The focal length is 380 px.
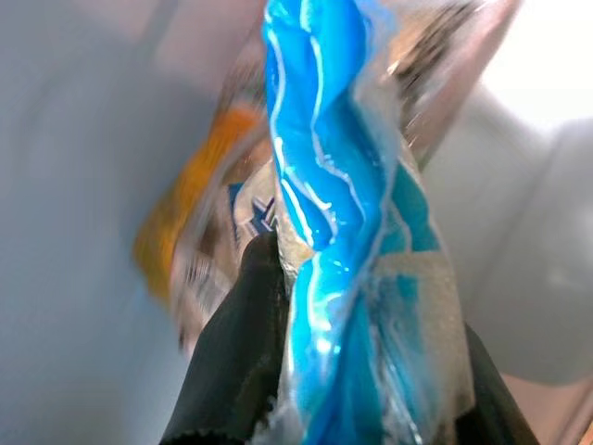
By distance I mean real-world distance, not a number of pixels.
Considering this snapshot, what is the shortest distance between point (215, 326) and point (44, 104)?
16.6 centimetres

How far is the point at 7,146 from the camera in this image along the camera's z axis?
0.170 meters

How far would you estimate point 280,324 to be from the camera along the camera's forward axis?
0.064 m

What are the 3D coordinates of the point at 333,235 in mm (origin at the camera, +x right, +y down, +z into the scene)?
(6, 3, 60)

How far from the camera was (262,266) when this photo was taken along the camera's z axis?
2.84 inches

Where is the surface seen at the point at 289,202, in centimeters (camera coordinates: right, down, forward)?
(-0.1, -0.3, 6.4)

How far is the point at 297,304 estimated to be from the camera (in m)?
0.061

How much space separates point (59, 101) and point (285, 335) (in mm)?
175

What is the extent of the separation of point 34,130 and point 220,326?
0.167m

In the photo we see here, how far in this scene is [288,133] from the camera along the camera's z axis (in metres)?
0.063

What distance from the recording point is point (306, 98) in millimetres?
62

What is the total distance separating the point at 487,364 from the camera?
7.1 centimetres

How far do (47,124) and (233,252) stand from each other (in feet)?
0.417

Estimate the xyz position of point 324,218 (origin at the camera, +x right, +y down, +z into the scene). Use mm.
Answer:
(4, 0, 61)

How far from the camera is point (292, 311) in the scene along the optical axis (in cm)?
6.1

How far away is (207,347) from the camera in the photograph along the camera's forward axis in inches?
2.41

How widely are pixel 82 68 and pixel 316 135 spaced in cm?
16.6
